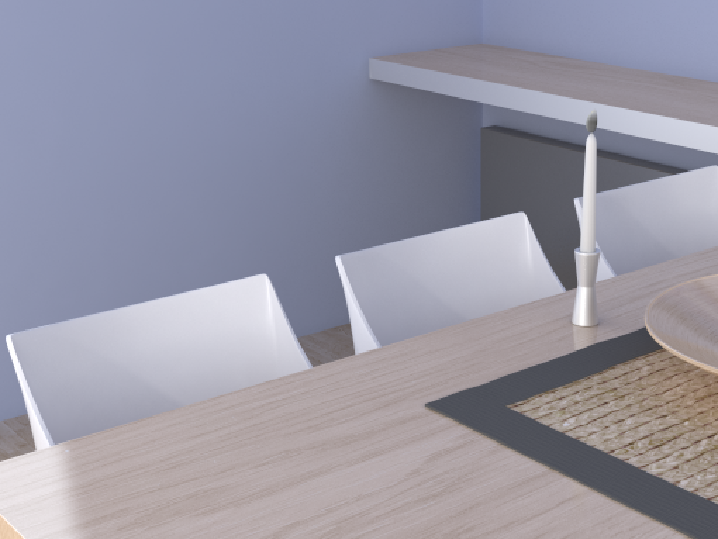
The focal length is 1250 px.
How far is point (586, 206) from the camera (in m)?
1.957
